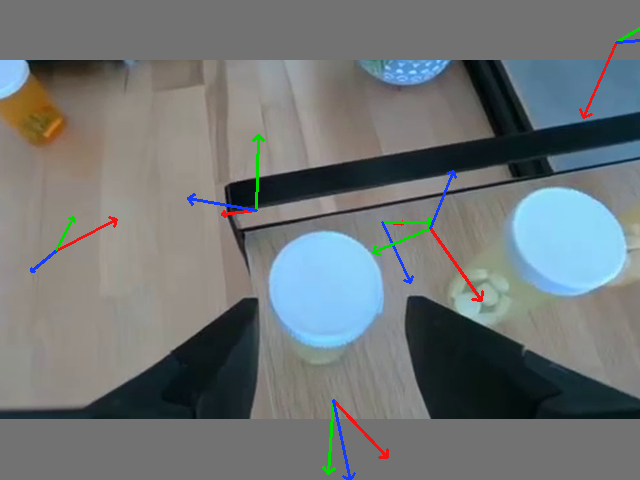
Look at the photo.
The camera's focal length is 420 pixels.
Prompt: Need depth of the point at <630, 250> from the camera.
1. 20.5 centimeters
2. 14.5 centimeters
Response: 2. 14.5 centimeters

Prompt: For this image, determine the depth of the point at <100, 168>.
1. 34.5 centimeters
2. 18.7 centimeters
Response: 1. 34.5 centimeters

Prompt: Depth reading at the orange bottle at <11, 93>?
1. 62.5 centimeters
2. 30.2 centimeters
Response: 2. 30.2 centimeters

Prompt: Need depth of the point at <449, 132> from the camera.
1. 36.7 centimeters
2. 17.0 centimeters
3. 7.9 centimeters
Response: 1. 36.7 centimeters

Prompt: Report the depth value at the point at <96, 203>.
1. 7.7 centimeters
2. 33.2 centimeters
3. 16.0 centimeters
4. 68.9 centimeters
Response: 2. 33.2 centimeters

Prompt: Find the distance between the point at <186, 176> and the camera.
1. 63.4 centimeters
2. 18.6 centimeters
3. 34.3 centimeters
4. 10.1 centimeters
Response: 3. 34.3 centimeters

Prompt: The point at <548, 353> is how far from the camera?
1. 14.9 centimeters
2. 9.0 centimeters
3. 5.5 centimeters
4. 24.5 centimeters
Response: 1. 14.9 centimeters

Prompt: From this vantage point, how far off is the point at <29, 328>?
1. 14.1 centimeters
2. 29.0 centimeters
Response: 2. 29.0 centimeters

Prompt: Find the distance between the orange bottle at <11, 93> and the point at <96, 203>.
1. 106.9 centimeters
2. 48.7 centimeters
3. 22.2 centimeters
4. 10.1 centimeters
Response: 4. 10.1 centimeters

